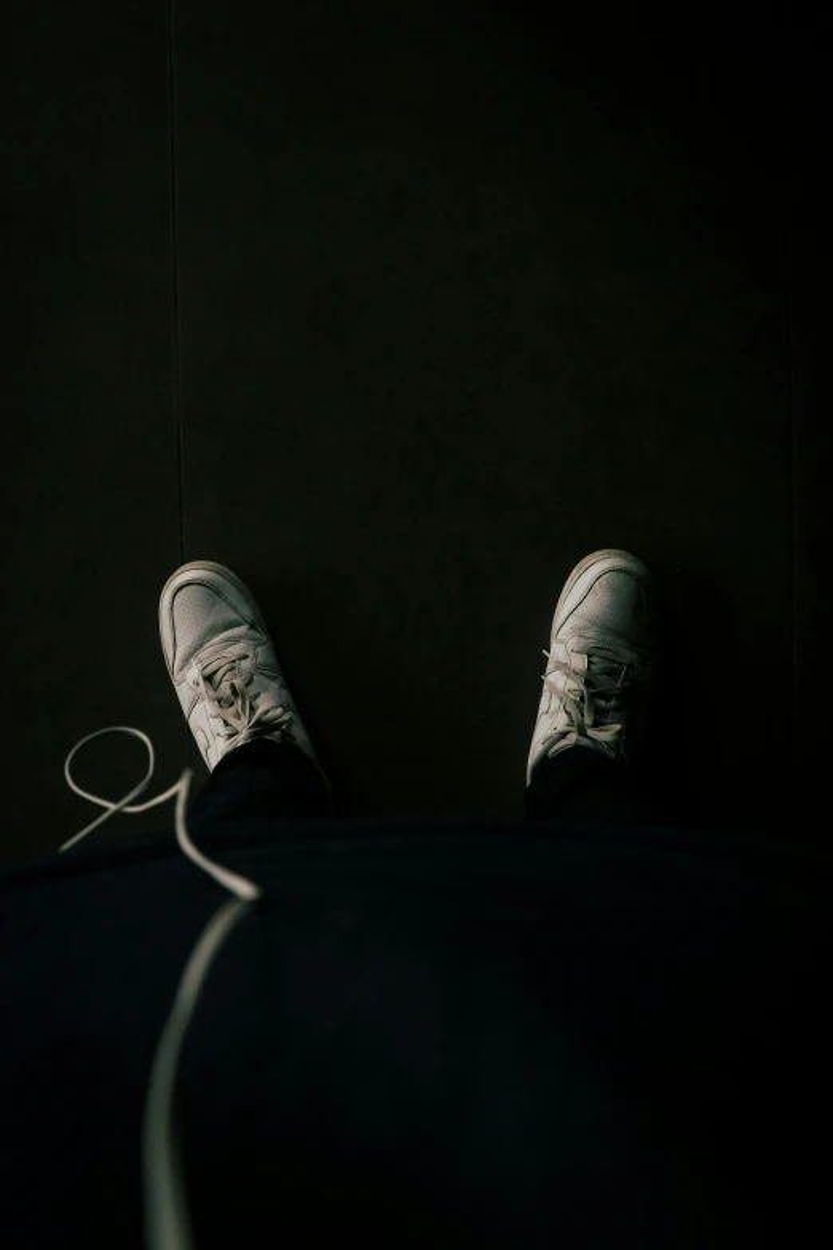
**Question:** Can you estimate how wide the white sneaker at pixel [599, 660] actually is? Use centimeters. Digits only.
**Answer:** 11.4

